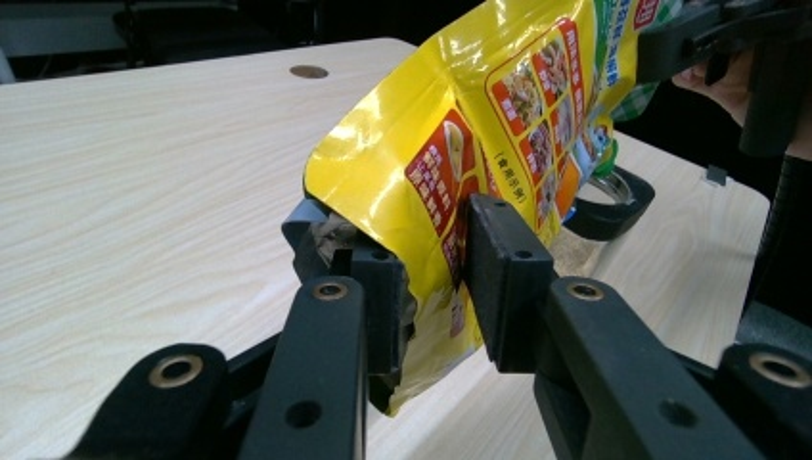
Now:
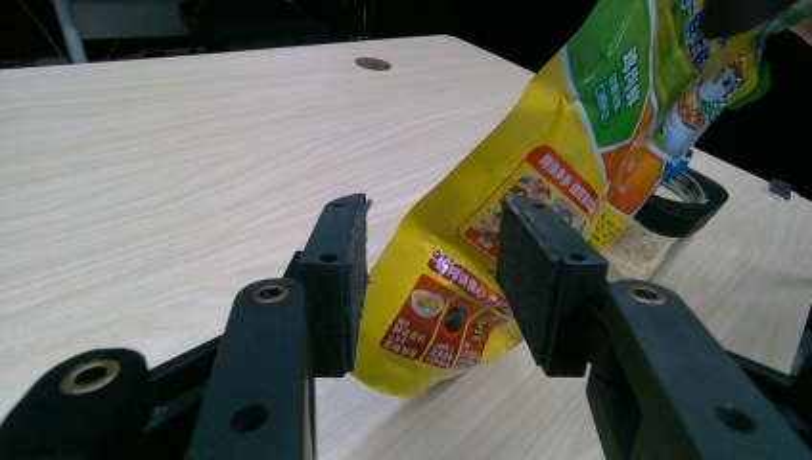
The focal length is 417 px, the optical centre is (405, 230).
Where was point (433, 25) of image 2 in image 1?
[384, 27]
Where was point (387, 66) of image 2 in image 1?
[325, 73]
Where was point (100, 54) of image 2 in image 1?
[32, 72]
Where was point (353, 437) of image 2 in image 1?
out of view
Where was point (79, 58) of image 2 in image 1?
[6, 78]
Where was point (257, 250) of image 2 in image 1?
[166, 286]
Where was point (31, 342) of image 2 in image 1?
out of view
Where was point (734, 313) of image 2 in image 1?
[673, 308]
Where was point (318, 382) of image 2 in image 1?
hidden
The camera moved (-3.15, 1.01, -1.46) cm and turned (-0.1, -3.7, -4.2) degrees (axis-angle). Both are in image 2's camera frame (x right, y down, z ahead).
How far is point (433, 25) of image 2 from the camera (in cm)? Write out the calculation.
In image 1: (384, 27)
Lens distortion: small
Without the rotation = (384, 27) rotated by (0.1, 3.7, 4.2) degrees = (426, 26)
Shift in x = 426 - 433 = -7 px, too small to triangulate
Depth by eye: about 158.4 cm
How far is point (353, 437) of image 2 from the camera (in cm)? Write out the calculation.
In image 1: out of view, so can't triangulate
Depth by eye: about 18.8 cm
